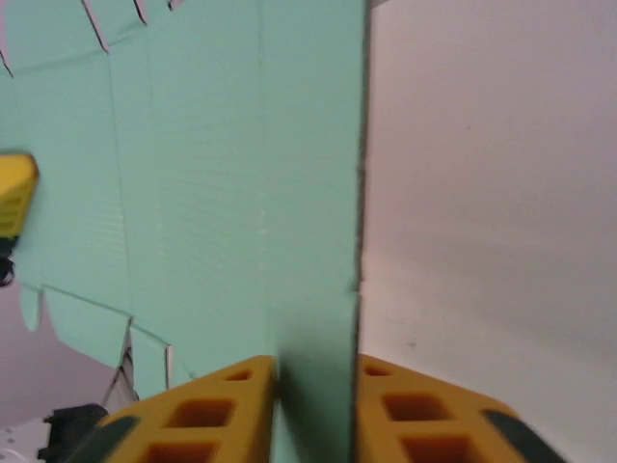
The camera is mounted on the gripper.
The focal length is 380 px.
[request] What is the depth value of point x=580, y=434? Answer in centimeters. Tell me briefly.
[reply] About 20.9 centimeters from the camera.
[request] Find the depth of point x=75, y=101. Answer in centimeters. Tell me briefly.
[reply] Estimated at 18.5 centimeters.
[request] Distance from camera: which is greater, point x=399, y=314 or point x=391, y=134? Tell me briefly.
[reply] Point x=391, y=134 sits farther back.
[request] Could you figure out which of point x=212, y=134 and point x=500, y=228 is farther away? Tell me briefly.
[reply] Point x=500, y=228 lies farther out.
